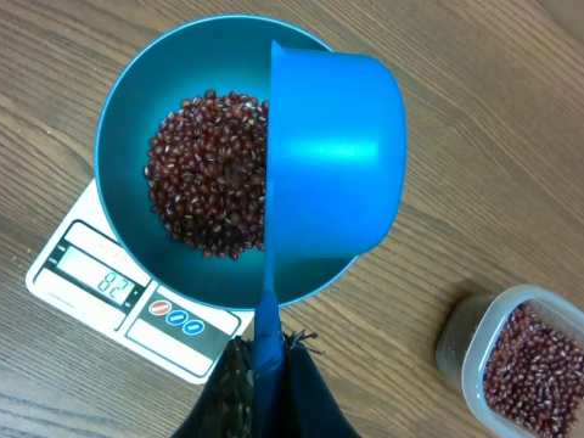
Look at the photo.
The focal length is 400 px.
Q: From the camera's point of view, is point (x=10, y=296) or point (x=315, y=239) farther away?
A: Point (x=10, y=296).
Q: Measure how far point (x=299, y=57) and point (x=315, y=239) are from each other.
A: 2.5 in.
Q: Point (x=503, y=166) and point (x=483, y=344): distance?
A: 7.3 in.
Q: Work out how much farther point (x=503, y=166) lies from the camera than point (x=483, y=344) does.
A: 3.7 in.
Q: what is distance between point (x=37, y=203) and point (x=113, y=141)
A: 4.4 in.
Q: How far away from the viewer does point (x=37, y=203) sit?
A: 11.0 in.
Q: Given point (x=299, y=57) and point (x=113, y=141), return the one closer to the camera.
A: Point (x=299, y=57).
